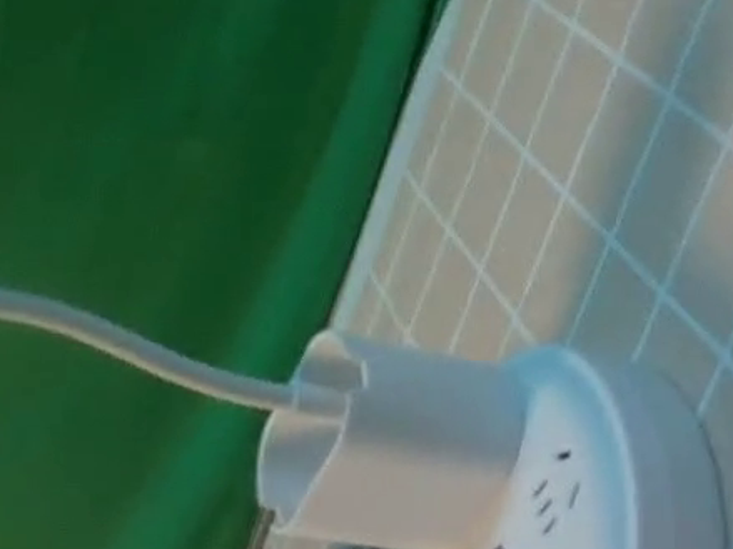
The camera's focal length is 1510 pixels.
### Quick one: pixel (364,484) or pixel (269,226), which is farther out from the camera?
pixel (269,226)

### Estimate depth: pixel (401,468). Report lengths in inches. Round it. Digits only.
17

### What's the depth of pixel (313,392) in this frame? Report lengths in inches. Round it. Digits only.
18

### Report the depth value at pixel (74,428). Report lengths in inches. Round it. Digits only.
27

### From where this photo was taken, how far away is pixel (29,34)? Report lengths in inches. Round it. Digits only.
24

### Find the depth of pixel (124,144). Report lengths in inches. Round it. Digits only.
25

